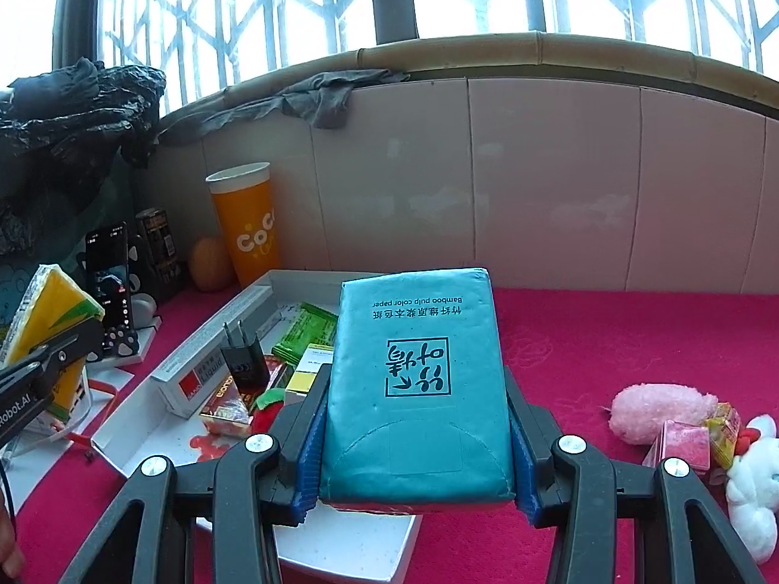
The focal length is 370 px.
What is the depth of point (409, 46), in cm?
37.3
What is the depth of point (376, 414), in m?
0.088
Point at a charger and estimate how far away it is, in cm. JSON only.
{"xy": [242, 361], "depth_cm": 26.1}
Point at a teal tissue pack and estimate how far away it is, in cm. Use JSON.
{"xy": [418, 382], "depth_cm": 9.2}
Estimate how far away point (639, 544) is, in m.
0.054
